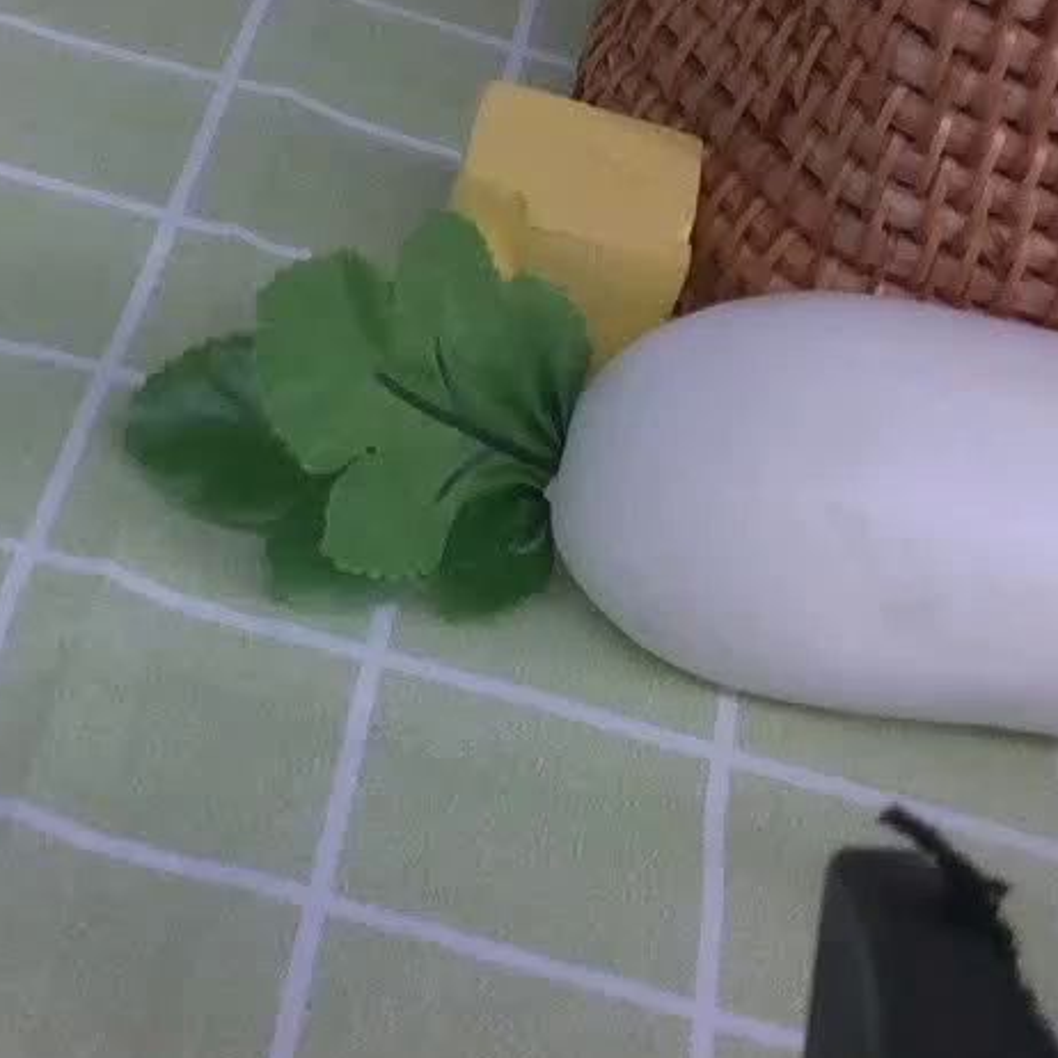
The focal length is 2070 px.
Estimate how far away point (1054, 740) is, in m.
0.280
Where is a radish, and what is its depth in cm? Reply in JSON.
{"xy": [992, 527], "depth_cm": 24.4}
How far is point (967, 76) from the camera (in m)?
0.278
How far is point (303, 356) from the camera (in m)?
0.264
